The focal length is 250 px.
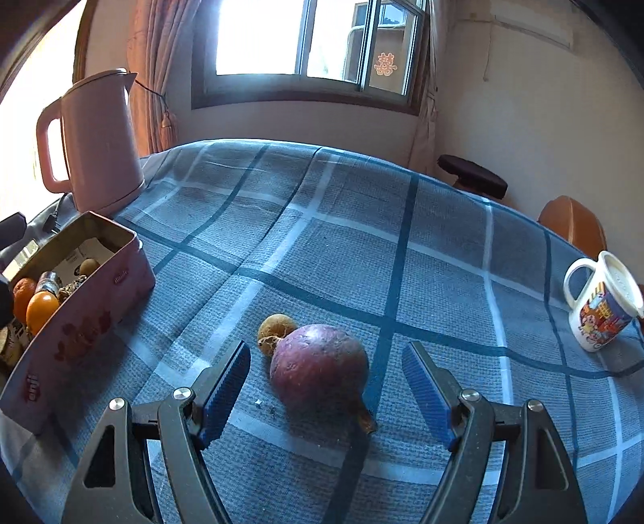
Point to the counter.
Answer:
(362, 250)

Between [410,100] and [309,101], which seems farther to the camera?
[410,100]

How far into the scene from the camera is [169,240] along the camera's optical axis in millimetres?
223

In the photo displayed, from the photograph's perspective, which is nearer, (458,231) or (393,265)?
(393,265)

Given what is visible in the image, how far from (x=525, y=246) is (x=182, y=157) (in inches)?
20.35

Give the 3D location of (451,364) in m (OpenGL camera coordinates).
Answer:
(0.091, -0.063, -0.153)

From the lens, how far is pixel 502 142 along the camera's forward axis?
1481 millimetres

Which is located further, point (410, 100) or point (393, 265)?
point (410, 100)

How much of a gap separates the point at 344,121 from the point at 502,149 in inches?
56.47

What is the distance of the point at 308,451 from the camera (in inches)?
4.21

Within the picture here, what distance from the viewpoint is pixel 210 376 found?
0.261ft

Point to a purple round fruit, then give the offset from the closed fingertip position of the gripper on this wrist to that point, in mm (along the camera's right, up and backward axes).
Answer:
(319, 369), offset (-3, -1, 31)

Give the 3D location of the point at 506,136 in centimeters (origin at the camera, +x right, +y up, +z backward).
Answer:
(155.9, 120.9, -142.3)

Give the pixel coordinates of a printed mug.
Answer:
[599, 310]

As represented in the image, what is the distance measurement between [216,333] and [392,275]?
0.154 meters

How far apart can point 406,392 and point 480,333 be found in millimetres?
91

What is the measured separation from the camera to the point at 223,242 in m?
0.229

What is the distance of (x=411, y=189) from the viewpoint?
0.874ft

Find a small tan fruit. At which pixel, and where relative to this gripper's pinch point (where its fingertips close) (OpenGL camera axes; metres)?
(276,329), offset (-0.029, 0.007, -0.011)

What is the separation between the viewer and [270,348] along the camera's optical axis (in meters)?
0.139

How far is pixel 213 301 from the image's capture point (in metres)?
0.173
